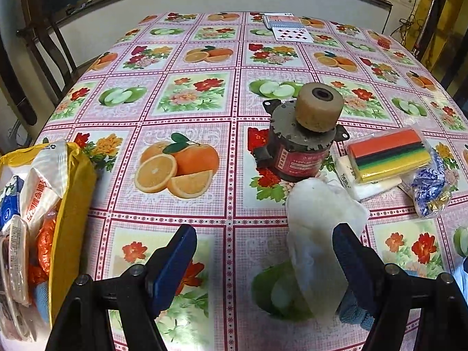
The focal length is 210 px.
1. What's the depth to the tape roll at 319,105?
13.1 cm, roughly.
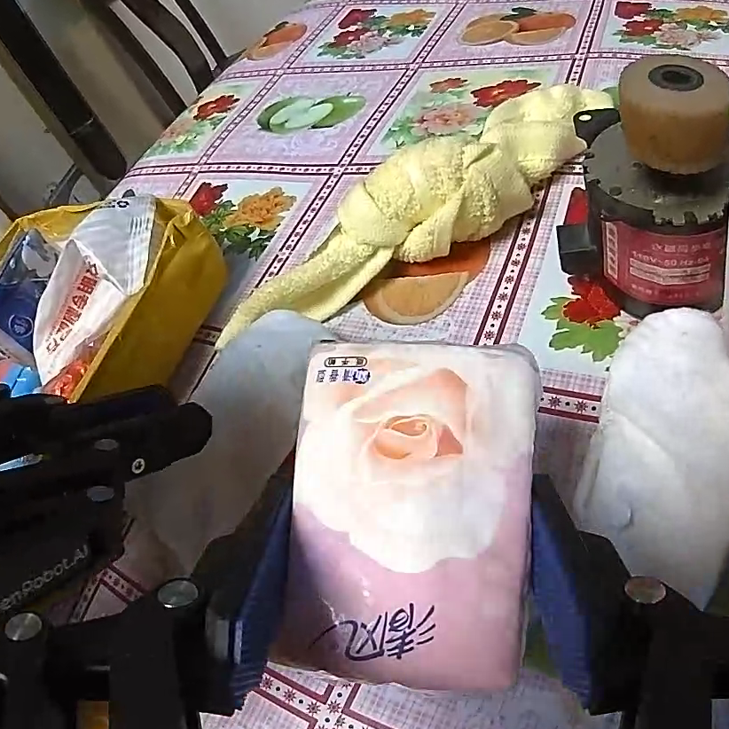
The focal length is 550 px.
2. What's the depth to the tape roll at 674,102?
11.8 cm, roughly.
